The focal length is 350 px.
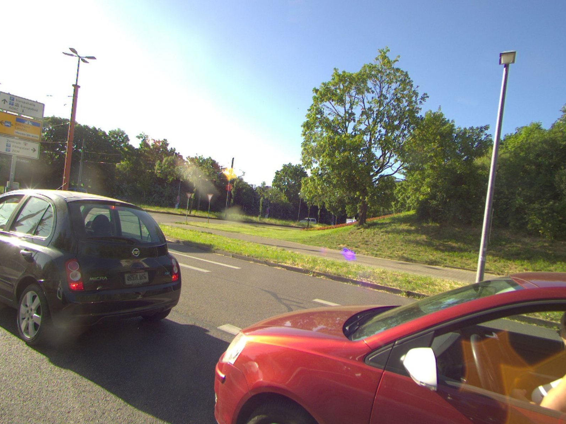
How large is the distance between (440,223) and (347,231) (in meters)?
5.95

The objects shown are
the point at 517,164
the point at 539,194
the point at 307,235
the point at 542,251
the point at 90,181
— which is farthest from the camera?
the point at 90,181

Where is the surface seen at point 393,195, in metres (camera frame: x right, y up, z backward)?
(6.36, 0.93, -20.28)

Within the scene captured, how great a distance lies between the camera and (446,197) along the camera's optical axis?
69.3ft

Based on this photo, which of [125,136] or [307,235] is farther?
[125,136]

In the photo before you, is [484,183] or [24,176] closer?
[484,183]

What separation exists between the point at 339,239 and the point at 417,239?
491cm

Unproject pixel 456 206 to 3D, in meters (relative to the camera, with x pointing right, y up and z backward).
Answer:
(9.75, 0.31, -19.91)

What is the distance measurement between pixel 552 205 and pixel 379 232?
8.64m

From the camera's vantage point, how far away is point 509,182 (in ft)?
63.9

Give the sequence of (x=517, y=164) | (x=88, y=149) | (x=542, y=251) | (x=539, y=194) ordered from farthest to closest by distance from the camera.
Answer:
(x=88, y=149) → (x=517, y=164) → (x=539, y=194) → (x=542, y=251)

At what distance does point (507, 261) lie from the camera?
1558 centimetres

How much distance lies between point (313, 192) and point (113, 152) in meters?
51.4

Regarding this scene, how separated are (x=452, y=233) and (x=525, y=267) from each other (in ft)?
15.8

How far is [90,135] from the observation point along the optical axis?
2491 inches

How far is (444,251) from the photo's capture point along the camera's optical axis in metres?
17.4

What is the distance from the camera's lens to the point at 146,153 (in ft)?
241

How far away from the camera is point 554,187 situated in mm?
18207

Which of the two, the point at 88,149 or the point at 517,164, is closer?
the point at 517,164

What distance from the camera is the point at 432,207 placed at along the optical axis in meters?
21.9

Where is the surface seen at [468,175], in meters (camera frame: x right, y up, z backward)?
(10.56, 1.99, -20.20)

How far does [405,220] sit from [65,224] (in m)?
22.3

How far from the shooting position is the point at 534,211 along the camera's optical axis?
17.7 metres
